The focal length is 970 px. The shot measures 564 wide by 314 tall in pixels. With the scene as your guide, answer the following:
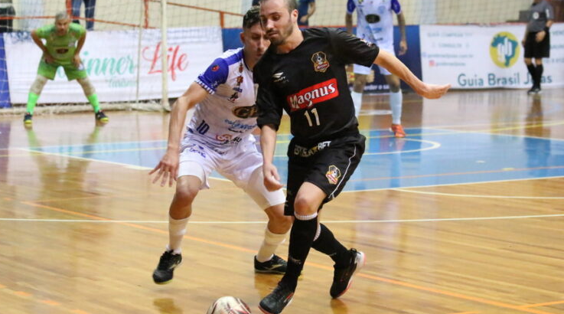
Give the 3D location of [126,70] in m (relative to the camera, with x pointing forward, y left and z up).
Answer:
(18.67, 3.00, 1.68)

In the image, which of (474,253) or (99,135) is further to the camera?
(99,135)

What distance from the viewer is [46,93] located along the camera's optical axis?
715 inches

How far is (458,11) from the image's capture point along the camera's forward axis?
2706 cm

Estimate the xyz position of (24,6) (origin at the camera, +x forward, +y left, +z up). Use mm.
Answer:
(21071, 5601, 3276)

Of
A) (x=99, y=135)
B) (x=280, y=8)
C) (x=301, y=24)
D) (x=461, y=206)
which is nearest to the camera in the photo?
(x=280, y=8)

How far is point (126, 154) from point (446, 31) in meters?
12.5

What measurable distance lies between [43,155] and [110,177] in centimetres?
219

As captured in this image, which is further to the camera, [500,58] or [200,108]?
[500,58]

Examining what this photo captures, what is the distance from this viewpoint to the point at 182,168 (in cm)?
552

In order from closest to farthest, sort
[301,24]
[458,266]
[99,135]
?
[458,266] → [99,135] → [301,24]

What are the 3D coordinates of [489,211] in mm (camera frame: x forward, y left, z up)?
(7637, -1637, -432)

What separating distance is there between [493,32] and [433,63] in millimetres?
1903

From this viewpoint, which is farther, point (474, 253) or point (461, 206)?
point (461, 206)

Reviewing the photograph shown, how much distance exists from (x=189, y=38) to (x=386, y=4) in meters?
6.75

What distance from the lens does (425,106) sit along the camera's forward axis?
758 inches

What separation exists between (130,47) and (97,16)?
3640 mm

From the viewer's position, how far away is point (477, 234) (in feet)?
22.1

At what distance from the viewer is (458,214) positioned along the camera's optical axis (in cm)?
752

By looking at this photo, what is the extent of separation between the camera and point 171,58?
19.2 metres

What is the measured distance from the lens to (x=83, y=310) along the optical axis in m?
4.80

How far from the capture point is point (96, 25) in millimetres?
21884

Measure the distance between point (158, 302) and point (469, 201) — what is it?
3858mm
